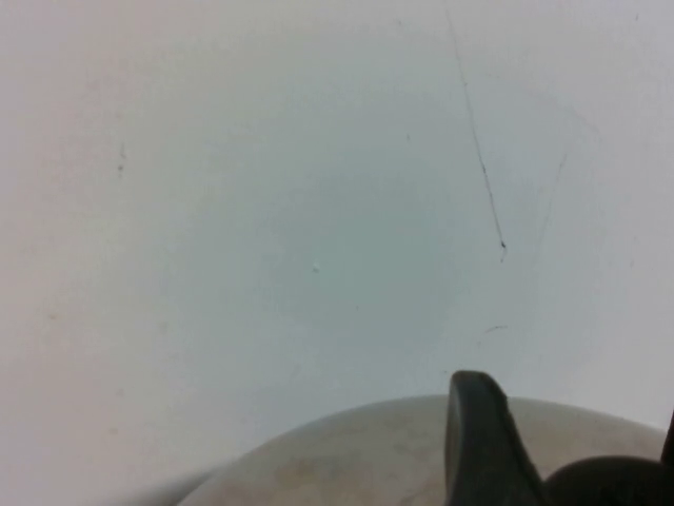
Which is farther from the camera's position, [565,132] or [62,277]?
[565,132]

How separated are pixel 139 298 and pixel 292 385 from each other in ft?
0.26

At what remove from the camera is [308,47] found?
0.19 metres

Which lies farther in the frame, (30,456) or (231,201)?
(231,201)

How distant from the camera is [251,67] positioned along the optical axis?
0.17 meters

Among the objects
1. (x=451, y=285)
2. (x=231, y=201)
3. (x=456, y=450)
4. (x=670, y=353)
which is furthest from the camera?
(x=670, y=353)

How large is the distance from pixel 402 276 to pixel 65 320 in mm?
144

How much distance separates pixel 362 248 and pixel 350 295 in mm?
19

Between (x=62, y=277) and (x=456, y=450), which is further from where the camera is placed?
(x=62, y=277)

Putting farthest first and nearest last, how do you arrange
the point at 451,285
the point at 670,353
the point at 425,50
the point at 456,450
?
the point at 670,353
the point at 451,285
the point at 425,50
the point at 456,450

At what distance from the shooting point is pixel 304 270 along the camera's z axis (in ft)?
0.72

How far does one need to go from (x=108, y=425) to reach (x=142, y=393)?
0.47 inches

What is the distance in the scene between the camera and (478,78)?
0.27 m

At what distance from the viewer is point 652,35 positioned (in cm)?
37.7

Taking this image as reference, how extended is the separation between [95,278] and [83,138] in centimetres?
3.4

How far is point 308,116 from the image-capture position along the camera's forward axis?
0.20 metres

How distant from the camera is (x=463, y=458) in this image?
81 mm

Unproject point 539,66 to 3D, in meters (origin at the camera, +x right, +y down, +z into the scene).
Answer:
(0.097, -0.091, 0.300)

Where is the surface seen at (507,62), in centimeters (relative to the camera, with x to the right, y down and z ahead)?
(7.6, -8.7, 27.9)

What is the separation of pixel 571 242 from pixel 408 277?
0.16 meters

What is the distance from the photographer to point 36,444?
159 mm

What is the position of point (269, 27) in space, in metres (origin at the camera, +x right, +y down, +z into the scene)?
(-0.018, -0.064, 0.176)

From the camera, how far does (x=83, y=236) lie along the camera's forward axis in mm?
152
